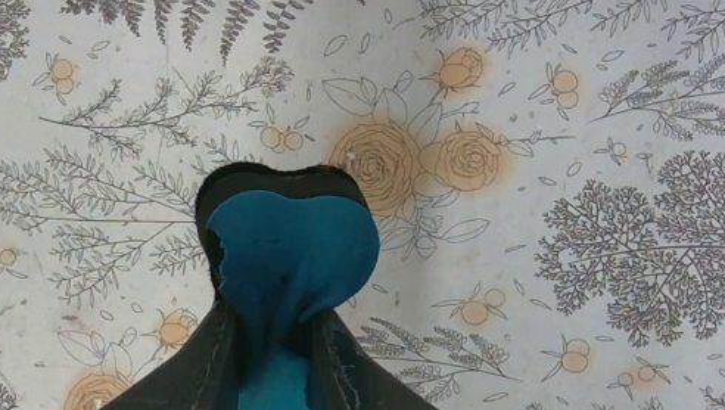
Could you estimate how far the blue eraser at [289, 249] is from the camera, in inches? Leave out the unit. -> 5.1
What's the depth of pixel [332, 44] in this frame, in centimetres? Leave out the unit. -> 29.2
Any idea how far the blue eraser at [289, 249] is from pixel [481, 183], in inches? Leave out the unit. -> 7.0
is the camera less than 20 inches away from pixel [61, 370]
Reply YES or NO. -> YES
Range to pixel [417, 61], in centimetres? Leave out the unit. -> 29.2
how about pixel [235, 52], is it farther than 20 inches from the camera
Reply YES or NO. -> NO
